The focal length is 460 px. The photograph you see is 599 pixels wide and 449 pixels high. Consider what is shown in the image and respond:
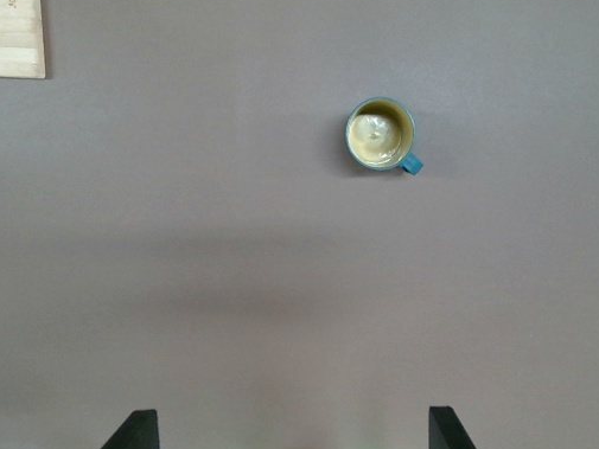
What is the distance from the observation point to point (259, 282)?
2.209ft

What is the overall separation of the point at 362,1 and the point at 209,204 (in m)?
0.337

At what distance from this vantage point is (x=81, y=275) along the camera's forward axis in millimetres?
695

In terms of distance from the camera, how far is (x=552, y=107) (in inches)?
23.55

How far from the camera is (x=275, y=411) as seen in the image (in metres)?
0.706

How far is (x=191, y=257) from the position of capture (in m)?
0.676

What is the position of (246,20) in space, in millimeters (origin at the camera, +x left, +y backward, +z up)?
(69, -616, 266)

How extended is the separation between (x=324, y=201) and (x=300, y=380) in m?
0.278

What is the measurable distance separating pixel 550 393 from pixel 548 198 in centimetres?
30.0

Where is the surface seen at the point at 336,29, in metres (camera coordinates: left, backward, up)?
(-0.049, -0.608, 0.254)

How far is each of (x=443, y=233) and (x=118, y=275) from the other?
1.568 ft

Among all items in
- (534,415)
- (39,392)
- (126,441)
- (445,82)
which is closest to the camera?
(126,441)

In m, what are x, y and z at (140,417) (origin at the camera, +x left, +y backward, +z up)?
(0.052, -0.149, -0.063)

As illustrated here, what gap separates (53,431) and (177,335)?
27.6 centimetres

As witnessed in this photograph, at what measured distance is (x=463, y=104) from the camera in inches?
23.96

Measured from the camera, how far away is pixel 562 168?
60.9 cm

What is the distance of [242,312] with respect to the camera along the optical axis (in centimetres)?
68.3

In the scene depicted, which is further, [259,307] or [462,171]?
[259,307]

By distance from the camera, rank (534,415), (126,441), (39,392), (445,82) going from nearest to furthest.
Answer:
(126,441)
(445,82)
(534,415)
(39,392)

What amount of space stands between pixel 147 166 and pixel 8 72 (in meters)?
0.217

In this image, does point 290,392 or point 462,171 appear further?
point 290,392

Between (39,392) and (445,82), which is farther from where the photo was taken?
(39,392)

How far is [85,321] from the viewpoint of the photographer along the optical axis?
0.708 meters
